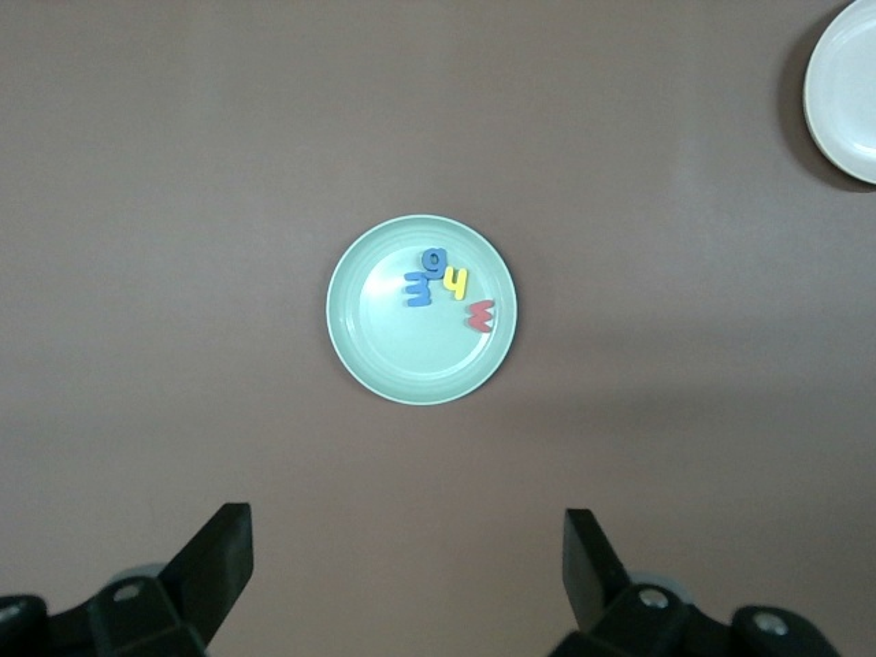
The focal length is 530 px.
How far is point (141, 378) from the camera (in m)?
0.593
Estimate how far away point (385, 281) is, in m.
0.575
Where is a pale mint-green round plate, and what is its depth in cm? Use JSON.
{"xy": [415, 355], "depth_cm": 57.9}
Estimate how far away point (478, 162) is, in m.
0.570
